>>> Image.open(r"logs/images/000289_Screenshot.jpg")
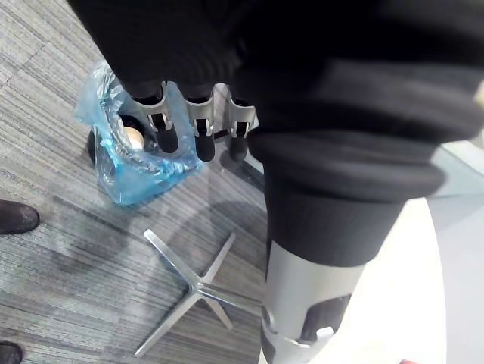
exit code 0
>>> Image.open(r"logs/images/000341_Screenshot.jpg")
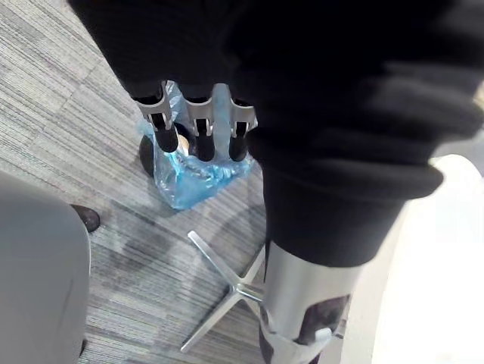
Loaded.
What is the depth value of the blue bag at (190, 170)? Roughly 0.411 m from the viewpoint.
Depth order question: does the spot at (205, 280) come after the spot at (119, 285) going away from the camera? yes
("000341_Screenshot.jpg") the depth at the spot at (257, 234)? It's roughly 0.822 m from the lens.
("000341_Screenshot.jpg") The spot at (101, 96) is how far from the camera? Looks like 0.567 m.
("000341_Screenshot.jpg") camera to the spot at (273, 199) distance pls Maybe 0.068 m.
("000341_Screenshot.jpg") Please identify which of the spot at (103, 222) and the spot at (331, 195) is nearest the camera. Looks like the spot at (331, 195).
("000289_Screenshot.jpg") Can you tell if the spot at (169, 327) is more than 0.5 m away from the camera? yes
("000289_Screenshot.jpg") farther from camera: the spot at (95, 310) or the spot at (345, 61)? The spot at (95, 310) sits farther back.
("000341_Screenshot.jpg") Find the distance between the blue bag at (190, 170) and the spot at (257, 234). Looks like 0.475 m.
